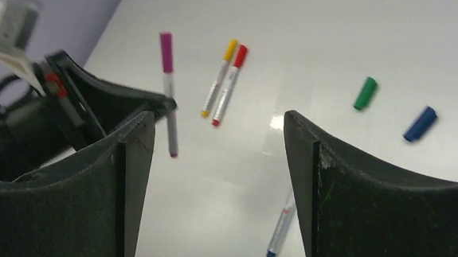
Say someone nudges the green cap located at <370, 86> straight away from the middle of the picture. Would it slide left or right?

Right

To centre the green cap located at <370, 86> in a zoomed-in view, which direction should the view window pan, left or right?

Right

